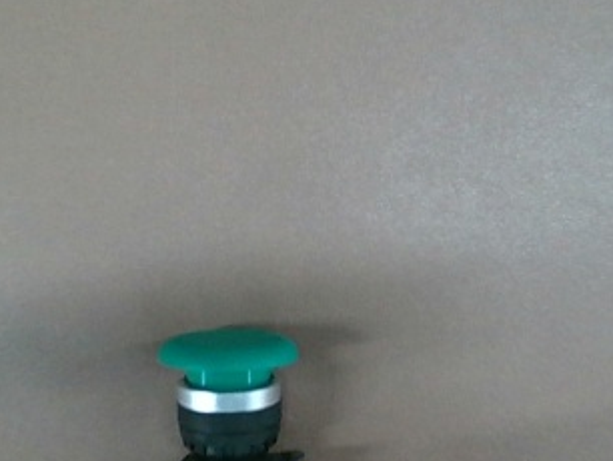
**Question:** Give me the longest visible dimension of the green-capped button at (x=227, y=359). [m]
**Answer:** close to 0.039 metres

